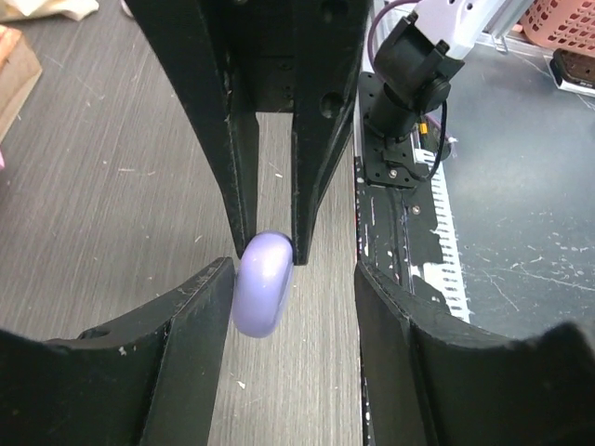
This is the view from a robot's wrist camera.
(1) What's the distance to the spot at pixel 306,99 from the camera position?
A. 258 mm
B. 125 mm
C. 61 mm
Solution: B.
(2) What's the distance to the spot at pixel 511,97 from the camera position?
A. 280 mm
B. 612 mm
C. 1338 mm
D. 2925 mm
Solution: B.
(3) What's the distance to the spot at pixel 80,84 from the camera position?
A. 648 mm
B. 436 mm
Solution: B.
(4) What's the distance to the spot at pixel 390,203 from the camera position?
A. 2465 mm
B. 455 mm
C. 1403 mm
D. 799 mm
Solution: B.
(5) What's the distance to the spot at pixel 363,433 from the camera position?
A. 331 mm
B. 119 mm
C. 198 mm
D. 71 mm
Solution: A.
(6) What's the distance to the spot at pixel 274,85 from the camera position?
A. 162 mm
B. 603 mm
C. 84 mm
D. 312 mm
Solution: A.
